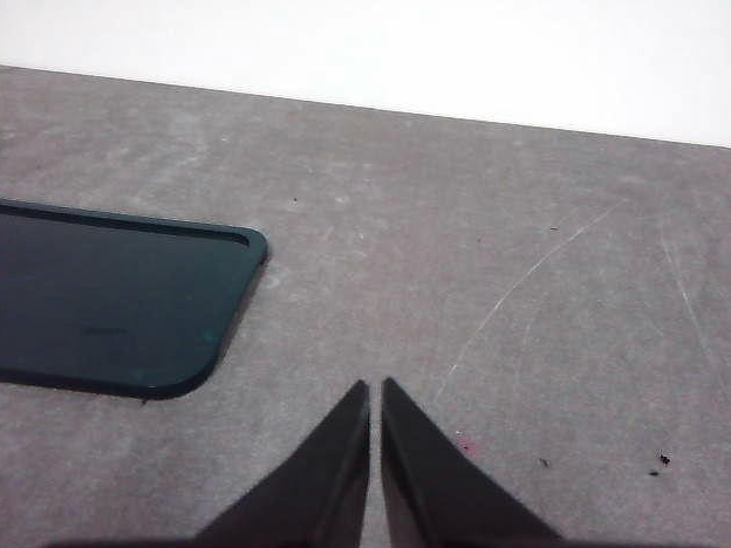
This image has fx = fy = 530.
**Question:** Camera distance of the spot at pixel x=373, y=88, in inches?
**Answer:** Approximately 26.8 in.

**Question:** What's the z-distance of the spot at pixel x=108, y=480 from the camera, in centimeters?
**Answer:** 22.5 cm from the camera.

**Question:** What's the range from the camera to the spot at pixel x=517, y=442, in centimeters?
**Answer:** Around 26.0 cm.

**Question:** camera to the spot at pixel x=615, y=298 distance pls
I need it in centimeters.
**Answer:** Depth: 37.3 cm.

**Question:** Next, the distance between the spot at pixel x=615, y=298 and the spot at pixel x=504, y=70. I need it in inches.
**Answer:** About 15.3 in apart.

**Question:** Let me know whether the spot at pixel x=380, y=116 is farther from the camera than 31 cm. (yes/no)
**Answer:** yes

